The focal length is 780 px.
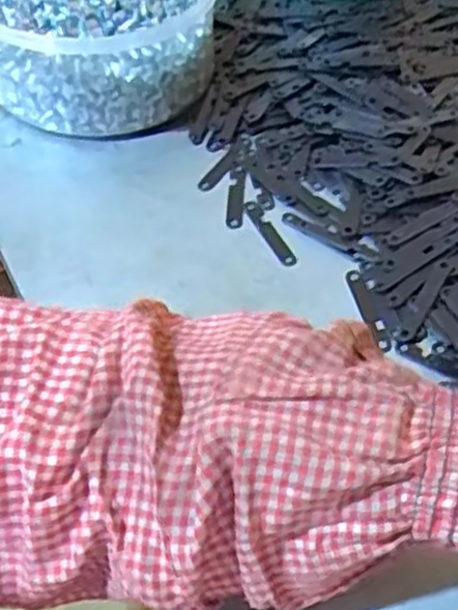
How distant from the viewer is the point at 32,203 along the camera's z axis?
45.0cm

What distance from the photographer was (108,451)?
26.3 cm

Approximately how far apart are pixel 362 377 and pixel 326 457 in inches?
1.22

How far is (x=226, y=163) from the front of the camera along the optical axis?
0.465 m

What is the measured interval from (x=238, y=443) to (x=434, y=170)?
0.257 m

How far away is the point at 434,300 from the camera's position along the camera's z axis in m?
0.383

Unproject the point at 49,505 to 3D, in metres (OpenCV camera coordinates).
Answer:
(-0.057, 0.065, 0.261)

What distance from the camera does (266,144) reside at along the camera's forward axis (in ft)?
1.550

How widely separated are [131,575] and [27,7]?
35.8 cm

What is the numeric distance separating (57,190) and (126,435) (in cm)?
22.7

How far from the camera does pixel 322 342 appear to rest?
0.261 m

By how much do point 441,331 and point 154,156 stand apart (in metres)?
0.204

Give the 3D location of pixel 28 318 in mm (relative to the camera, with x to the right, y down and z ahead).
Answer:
(-71, 5, 290)

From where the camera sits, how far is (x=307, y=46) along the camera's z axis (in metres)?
0.523

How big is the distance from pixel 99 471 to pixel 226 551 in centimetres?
4.9

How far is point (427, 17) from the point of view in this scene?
0.549m

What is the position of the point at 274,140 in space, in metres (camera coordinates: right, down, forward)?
(0.028, -0.099, 0.474)

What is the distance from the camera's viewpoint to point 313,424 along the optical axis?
9.53 inches
